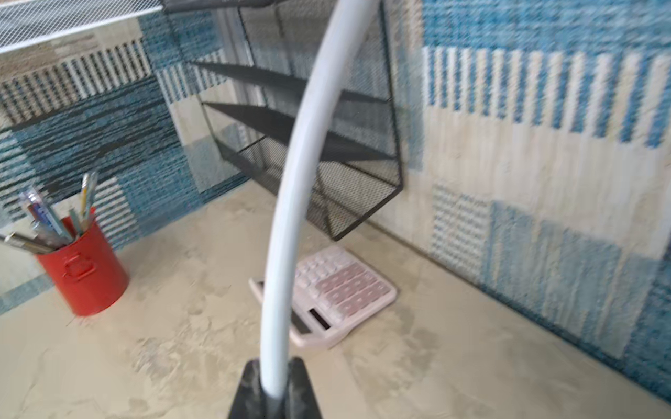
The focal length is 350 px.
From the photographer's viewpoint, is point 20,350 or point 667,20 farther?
point 20,350

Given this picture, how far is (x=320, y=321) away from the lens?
0.406m

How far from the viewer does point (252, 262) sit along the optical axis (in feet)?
1.753

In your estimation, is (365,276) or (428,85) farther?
(365,276)

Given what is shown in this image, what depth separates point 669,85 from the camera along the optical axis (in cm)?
27.0

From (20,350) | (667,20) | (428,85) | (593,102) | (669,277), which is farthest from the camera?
(20,350)

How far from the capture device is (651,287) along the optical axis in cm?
33.8

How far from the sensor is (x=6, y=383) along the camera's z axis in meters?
0.408

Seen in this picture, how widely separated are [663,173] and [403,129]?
9.10 inches

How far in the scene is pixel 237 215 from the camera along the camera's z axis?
0.639 meters

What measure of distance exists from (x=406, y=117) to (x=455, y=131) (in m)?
0.063

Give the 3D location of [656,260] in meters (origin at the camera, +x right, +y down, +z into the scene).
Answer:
(0.244, 0.035, 0.327)

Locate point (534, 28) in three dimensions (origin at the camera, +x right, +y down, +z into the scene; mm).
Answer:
(155, -136, 308)

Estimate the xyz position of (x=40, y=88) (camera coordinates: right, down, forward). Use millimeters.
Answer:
(-479, -183, 491)

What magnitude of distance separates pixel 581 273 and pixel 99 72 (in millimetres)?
705

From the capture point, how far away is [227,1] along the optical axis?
13.24 inches

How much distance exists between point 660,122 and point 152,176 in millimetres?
702

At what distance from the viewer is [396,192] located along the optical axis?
470mm

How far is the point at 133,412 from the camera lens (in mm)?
369

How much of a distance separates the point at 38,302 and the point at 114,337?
0.203 meters

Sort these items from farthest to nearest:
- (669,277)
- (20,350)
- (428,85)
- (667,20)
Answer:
(20,350)
(428,85)
(669,277)
(667,20)

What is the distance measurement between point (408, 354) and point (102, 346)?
0.387 metres

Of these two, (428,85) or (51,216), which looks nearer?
(428,85)
